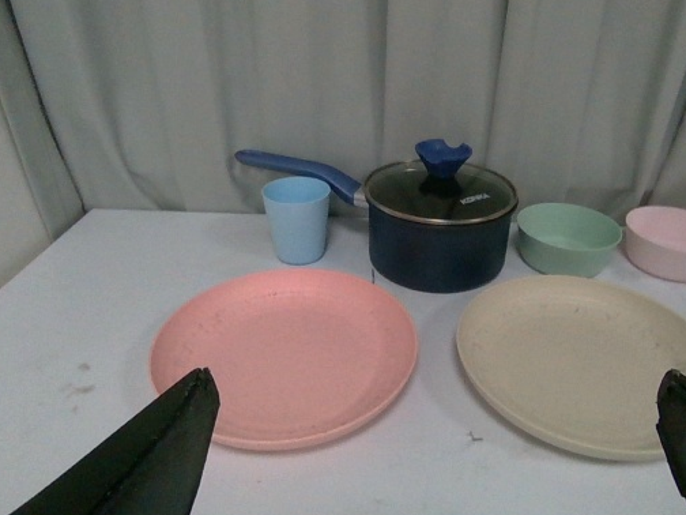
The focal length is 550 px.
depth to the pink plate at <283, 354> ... 19.4 inches.
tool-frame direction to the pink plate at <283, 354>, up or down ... Down.
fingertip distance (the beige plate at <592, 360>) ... 16.9 inches.
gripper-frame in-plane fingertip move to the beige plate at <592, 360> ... Right: 7.3 inches, then down: 9.9 inches.
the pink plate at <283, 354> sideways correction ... Left: 3.6 inches.
